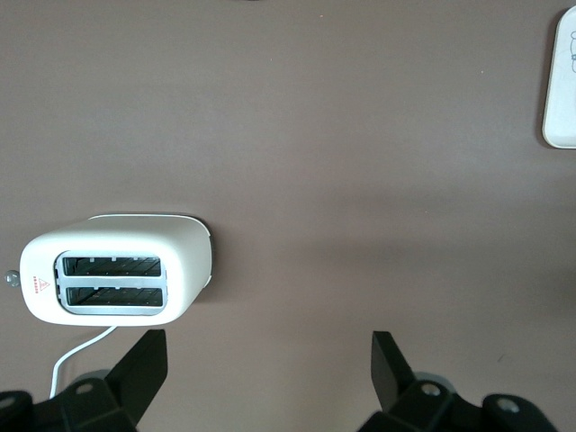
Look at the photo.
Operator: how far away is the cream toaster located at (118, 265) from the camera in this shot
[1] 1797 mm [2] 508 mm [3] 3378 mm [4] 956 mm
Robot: 2
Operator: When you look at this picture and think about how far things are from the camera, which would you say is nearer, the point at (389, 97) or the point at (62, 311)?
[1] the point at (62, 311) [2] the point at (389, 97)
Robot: 1
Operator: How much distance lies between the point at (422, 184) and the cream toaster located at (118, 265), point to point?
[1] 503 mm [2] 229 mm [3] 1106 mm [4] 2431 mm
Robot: 1
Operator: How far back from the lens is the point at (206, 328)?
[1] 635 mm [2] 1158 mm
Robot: 1
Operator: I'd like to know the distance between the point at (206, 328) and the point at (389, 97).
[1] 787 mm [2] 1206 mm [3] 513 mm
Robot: 3
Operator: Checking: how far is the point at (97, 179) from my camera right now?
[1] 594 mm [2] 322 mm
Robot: 1
